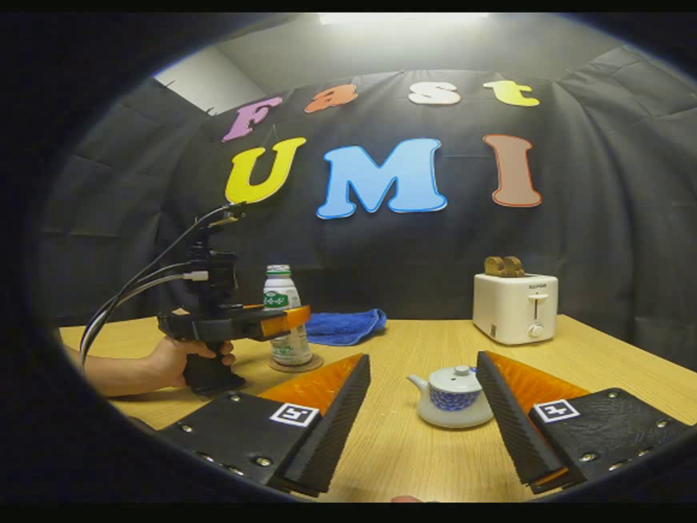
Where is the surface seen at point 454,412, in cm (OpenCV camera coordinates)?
(8.7, 15.8, 17.9)

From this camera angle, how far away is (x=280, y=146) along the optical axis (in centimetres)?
83.1

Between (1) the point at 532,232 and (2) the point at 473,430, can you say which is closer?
(2) the point at 473,430

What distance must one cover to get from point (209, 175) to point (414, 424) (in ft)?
3.669

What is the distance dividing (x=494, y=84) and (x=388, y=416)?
116.9cm

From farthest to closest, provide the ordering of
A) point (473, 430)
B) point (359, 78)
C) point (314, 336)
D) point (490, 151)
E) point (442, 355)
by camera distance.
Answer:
point (359, 78) → point (490, 151) → point (314, 336) → point (442, 355) → point (473, 430)

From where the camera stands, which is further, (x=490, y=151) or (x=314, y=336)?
(x=490, y=151)

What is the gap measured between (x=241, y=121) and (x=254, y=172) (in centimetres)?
47.4

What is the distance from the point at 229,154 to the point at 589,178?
1.305 meters

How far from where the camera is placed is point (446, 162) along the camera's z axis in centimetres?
63.7

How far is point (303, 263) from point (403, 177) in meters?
0.399

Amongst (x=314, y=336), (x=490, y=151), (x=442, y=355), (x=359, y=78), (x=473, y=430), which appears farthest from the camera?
(x=359, y=78)

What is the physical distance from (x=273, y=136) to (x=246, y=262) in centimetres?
54.2

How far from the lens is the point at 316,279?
2.399ft

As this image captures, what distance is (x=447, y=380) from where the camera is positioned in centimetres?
19.7

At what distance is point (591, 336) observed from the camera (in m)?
0.311

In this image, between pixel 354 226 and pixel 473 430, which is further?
pixel 354 226

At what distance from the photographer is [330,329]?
1.753 ft

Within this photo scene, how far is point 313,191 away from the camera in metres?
0.747

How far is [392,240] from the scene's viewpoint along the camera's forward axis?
666mm

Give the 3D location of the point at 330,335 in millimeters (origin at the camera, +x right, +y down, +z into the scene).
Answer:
(-44, 177, 525)

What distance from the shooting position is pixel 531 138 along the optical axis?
22.18 inches

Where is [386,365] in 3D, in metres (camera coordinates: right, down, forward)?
(0.054, 0.192, 0.381)
